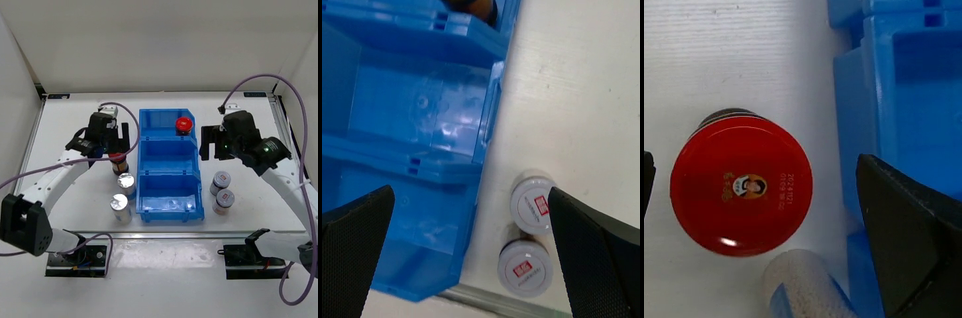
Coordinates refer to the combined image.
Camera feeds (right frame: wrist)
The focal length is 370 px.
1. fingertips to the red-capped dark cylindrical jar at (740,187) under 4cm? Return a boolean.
true
